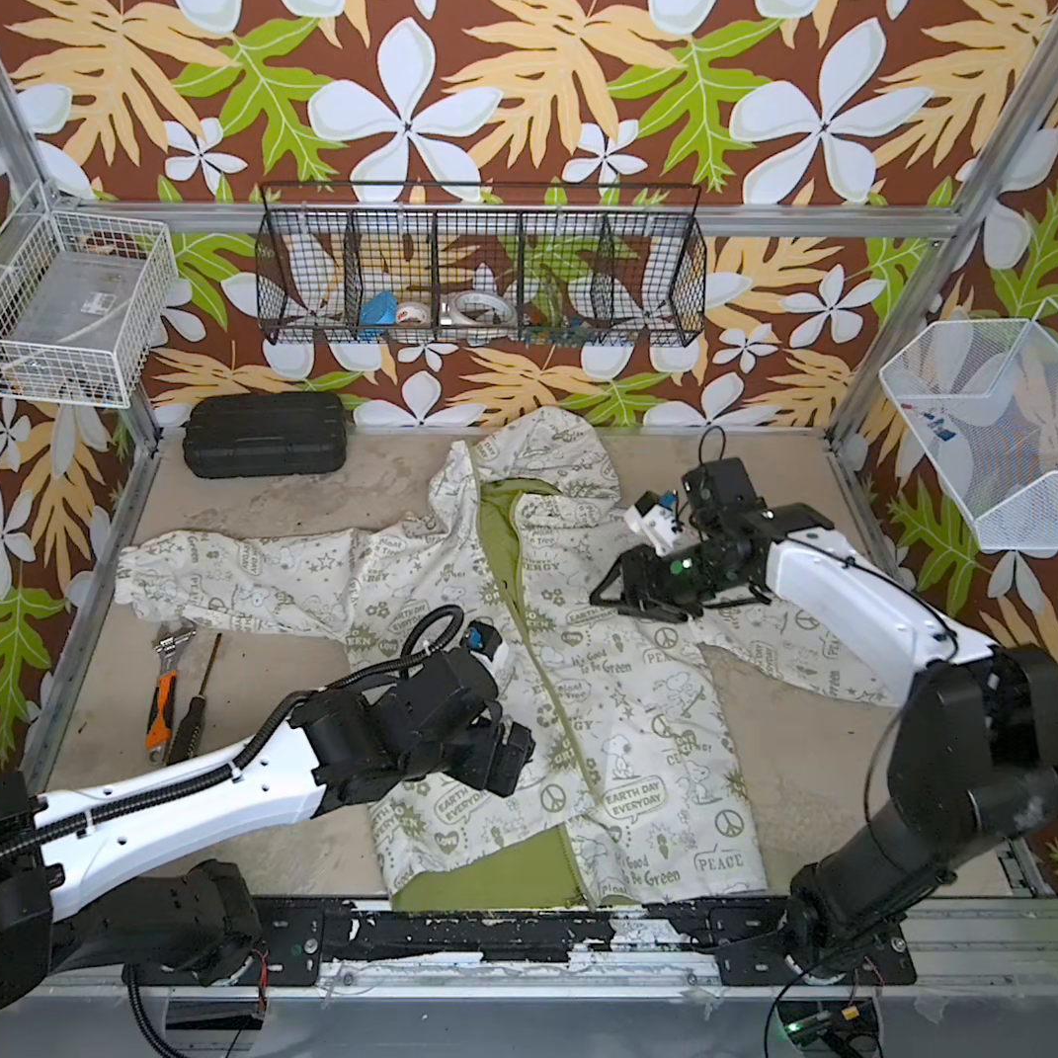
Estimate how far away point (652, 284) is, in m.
1.02
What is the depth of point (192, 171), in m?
0.92
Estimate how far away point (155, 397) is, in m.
1.22
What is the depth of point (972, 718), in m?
0.46
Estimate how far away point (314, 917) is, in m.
0.77
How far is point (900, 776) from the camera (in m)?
0.50
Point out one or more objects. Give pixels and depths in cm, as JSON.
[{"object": "white wire basket", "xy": [73, 309], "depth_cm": 87.3}, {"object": "larger tape roll", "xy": [479, 308], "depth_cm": 100.2}, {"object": "black wire shelf basket", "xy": [376, 262], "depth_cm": 97.7}, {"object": "black plastic case", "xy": [226, 435], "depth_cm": 116.1}, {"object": "blue object in basket", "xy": [383, 309], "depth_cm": 94.4}, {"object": "white mesh basket", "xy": [1043, 442], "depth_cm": 83.0}]
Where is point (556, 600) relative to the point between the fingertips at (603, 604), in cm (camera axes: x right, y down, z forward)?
-3.5, 1.5, 15.1
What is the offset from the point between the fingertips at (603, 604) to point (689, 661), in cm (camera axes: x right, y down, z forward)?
12.8, 8.6, 7.7
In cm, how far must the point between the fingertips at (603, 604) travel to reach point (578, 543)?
20.8
